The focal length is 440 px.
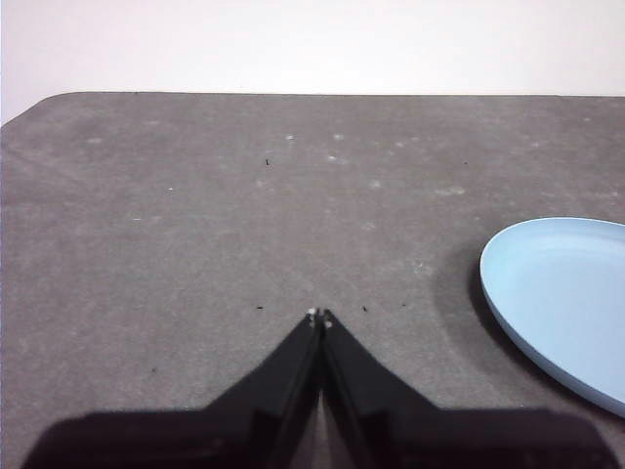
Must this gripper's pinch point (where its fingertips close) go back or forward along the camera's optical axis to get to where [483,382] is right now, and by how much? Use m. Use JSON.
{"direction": "forward", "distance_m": 0.130}

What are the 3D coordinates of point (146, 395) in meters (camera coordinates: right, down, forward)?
(-0.095, 0.088, 0.244)

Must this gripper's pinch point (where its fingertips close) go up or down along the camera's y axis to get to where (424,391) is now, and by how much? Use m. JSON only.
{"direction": "down", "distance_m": 0.063}

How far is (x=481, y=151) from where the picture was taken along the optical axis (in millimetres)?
565

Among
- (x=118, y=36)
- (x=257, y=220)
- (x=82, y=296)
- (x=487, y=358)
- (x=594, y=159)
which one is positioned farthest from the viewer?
(x=118, y=36)

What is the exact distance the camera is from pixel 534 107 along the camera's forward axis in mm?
730

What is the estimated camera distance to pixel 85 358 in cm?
26.3

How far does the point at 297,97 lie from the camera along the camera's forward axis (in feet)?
2.393

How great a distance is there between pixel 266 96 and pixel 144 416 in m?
0.719

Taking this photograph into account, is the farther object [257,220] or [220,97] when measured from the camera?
[220,97]

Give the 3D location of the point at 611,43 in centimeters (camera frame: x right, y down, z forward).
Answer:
(50.0, -32.9, 76.0)

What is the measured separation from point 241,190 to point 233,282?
14.7 cm

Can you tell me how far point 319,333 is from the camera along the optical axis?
11.2 cm

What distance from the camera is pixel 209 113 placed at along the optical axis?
64.2cm

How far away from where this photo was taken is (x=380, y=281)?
336 mm

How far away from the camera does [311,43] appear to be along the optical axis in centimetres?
71.1

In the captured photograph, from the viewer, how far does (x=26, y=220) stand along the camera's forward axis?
38.5 cm

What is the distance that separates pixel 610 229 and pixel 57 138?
59.8cm

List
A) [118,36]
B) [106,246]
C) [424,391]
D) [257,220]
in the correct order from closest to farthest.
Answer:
[424,391] < [106,246] < [257,220] < [118,36]

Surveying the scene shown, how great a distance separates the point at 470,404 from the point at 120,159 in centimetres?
43.3

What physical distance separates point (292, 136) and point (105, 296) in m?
0.344

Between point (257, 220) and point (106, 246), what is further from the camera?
point (257, 220)

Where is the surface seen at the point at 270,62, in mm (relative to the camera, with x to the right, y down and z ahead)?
(-80, -280, 719)

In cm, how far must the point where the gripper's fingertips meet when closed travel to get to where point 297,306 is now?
17.8

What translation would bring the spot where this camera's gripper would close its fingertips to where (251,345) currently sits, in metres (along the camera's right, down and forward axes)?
(-0.043, 0.042, 0.145)

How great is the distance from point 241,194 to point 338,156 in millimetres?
147

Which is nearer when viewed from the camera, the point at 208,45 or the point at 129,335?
the point at 129,335
